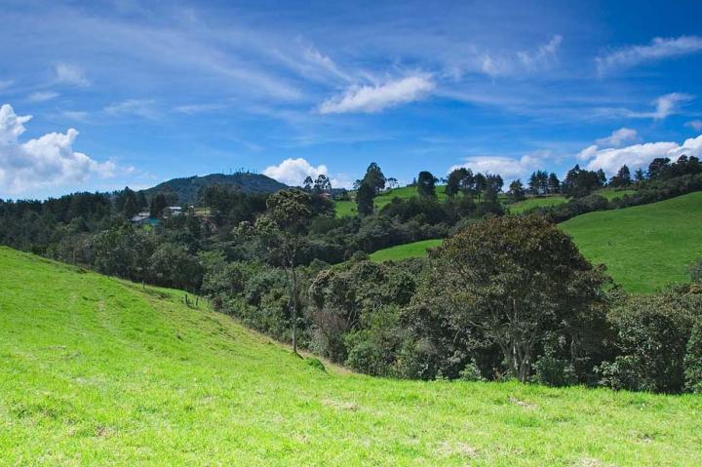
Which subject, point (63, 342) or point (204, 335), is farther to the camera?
point (204, 335)

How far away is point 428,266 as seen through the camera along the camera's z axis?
30.9 meters

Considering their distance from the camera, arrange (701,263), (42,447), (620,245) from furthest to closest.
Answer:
1. (620,245)
2. (701,263)
3. (42,447)

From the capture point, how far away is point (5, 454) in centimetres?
790

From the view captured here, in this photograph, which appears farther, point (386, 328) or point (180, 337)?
point (386, 328)

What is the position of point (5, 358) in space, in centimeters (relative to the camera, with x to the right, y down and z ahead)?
(-1148, 416, 1587)

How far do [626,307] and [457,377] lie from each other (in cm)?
1294

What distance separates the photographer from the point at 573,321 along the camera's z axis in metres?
23.3

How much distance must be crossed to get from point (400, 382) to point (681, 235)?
79.5 m

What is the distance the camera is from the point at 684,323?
26.6m

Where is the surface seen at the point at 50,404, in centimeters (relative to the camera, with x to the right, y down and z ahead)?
(-672, 382, 1064)

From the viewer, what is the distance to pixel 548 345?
30.5m

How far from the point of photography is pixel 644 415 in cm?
1179

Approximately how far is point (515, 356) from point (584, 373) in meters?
10.4

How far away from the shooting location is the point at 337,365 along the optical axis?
168 feet

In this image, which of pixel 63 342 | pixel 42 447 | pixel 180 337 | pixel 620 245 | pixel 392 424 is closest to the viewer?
pixel 42 447

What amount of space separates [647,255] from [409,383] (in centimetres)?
6599

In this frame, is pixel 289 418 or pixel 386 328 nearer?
pixel 289 418

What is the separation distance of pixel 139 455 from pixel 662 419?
39.0 ft

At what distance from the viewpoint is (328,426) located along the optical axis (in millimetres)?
10374

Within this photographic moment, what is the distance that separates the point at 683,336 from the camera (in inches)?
1042

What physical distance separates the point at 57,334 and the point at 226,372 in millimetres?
10688

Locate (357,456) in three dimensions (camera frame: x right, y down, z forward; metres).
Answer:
(0.12, 4.01, 8.42)
